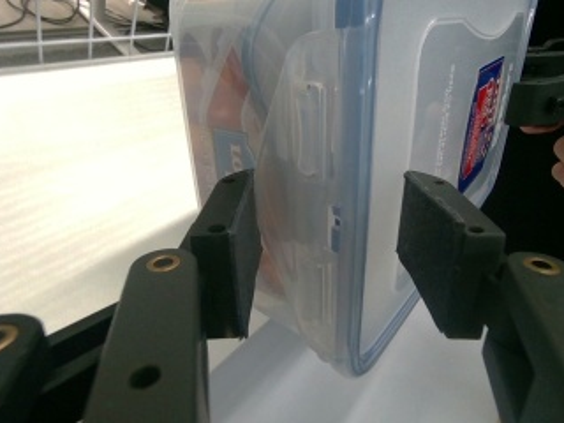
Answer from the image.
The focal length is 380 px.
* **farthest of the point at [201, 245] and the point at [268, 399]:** The point at [268, 399]
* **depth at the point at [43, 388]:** 2.5 inches
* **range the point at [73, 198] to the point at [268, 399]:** 10.5 inches
